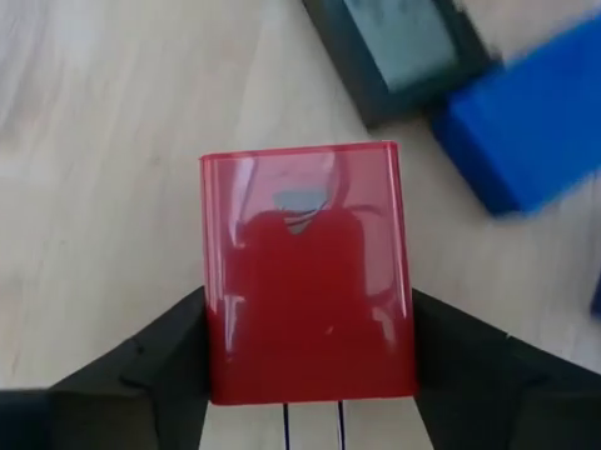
**Question:** What's the depth of the red block at column 307, row 271 in this frame? Answer in a sentence.
**Answer:** The range from the camera to the red block at column 307, row 271 is 8.9 centimetres.

**Question:** What's the depth of the spot at column 238, row 211 in this frame? Answer in a sentence.
**Answer:** The range from the camera to the spot at column 238, row 211 is 8.9 centimetres.

**Question:** What's the depth of the spot at column 415, row 344 in this frame? Answer in a sentence.
**Answer:** The range from the camera to the spot at column 415, row 344 is 9.1 centimetres.

